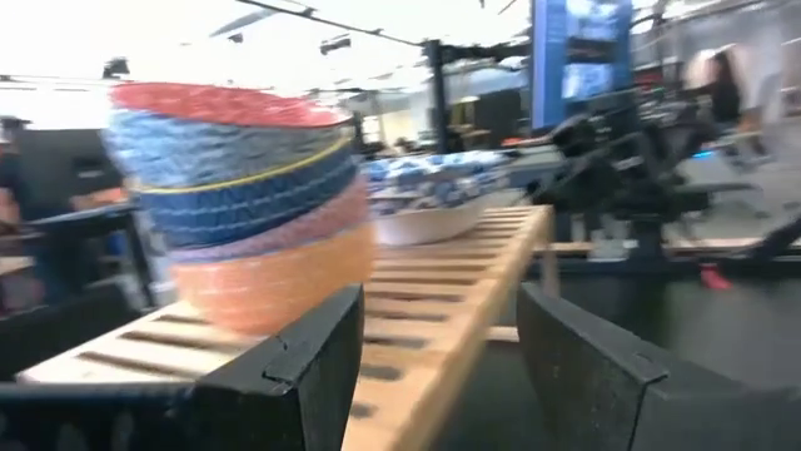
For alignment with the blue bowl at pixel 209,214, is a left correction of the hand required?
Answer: Yes.
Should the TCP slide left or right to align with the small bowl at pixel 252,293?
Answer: Left.
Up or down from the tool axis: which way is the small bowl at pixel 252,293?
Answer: Down.
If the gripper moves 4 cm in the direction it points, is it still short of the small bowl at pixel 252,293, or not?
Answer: Yes.
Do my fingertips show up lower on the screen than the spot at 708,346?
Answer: No.
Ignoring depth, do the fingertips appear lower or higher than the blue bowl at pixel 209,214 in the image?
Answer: Lower.
